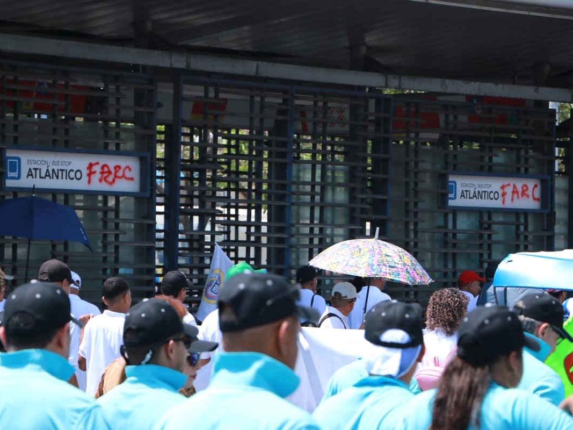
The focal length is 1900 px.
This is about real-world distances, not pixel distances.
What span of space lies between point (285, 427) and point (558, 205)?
84.7 ft

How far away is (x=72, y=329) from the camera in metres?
12.8

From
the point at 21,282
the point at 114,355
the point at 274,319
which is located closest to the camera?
the point at 274,319

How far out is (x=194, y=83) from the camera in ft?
79.6

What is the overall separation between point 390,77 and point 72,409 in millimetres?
20502

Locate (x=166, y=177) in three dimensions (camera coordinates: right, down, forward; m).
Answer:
(-1.57, -0.49, 24.71)

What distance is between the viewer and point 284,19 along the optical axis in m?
23.3

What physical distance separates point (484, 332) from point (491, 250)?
2261 cm

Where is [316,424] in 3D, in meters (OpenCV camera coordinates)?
(0.07, 0.52, 4.75)

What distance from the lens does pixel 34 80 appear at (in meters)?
22.4

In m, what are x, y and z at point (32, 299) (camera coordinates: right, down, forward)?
(-0.85, 0.28, 6.33)

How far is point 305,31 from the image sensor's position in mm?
24831

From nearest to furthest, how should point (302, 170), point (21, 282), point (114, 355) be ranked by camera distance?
1. point (114, 355)
2. point (21, 282)
3. point (302, 170)

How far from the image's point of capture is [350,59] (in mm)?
26742

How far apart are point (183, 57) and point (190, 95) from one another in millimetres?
4131

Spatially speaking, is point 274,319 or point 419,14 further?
point 419,14

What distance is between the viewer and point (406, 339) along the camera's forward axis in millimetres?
7035

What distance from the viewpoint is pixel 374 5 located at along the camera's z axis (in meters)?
22.0

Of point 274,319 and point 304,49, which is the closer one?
point 274,319

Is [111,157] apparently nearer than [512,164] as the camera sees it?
Yes

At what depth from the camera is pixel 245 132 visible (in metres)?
35.7

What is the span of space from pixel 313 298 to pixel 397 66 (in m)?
11.6

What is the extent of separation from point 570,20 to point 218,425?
60.3 ft
